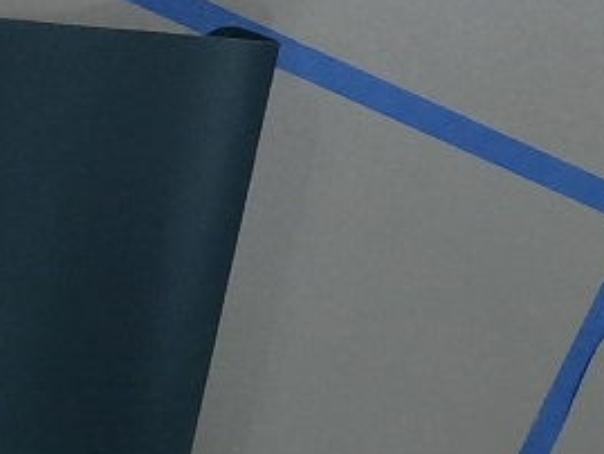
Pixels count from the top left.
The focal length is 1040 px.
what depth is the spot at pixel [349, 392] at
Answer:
35.0 cm.
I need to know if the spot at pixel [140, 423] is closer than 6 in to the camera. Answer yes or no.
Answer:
No.
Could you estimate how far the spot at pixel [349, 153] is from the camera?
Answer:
33.6 cm.
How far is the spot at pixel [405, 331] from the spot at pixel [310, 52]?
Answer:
9.7 cm.
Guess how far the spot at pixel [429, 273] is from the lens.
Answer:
34.7 cm.
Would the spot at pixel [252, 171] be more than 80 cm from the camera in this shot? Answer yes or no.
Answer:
No.
